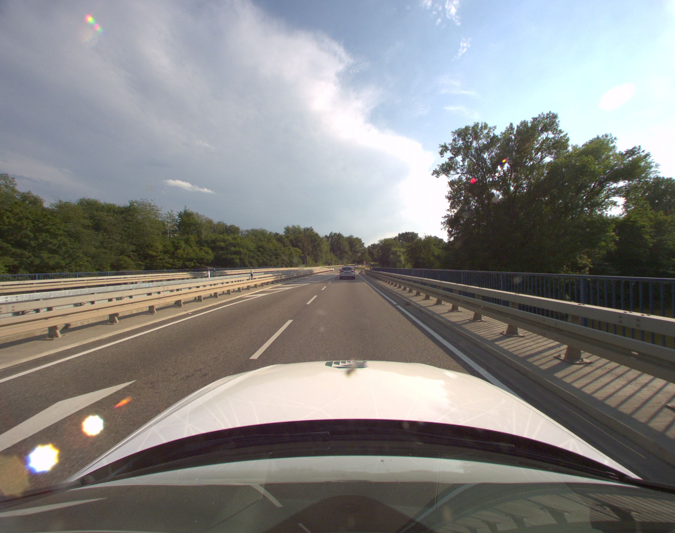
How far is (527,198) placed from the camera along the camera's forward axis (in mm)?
44061

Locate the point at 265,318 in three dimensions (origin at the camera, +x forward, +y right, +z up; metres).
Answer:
(7.70, -2.14, -1.52)

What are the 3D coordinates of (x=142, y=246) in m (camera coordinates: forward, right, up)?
(63.96, -47.90, 4.80)

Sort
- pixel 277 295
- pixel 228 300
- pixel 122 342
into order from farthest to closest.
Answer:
pixel 277 295 → pixel 228 300 → pixel 122 342

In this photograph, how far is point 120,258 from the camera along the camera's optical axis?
56099 millimetres

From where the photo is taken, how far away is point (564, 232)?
43.7 metres

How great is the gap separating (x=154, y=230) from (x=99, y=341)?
70.4 metres

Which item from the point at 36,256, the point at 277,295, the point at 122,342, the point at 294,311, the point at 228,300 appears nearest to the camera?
the point at 122,342

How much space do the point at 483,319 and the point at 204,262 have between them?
75.3 m

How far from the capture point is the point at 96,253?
51852 millimetres

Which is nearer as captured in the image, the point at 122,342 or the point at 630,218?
the point at 122,342

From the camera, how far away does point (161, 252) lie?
6537 centimetres

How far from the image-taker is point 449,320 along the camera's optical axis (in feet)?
21.1

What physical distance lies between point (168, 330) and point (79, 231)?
6120cm

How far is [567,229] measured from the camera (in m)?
43.7

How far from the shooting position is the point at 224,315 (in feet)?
27.0

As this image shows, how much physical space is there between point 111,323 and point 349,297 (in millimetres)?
8501

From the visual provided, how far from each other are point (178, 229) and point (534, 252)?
287 feet

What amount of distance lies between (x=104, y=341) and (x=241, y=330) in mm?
2633

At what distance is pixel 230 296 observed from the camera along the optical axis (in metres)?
12.7

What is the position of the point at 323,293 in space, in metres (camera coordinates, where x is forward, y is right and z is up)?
(14.21, -0.79, -1.50)

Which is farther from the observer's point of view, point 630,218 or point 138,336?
point 630,218

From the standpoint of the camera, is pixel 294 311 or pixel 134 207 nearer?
pixel 294 311
